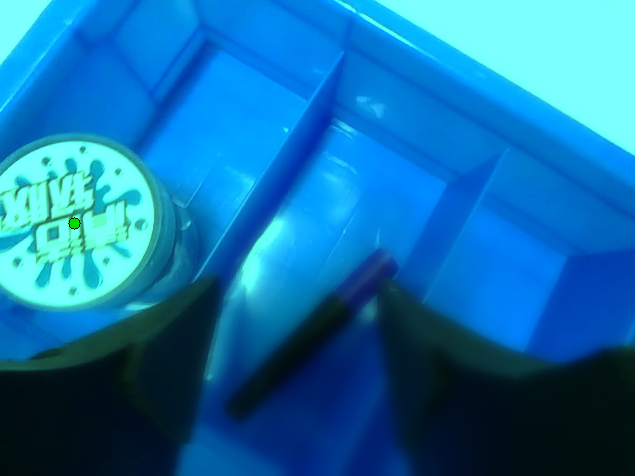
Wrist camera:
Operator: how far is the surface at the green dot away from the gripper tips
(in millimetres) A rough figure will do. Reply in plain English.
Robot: The surface at the green dot is 81 millimeters away.
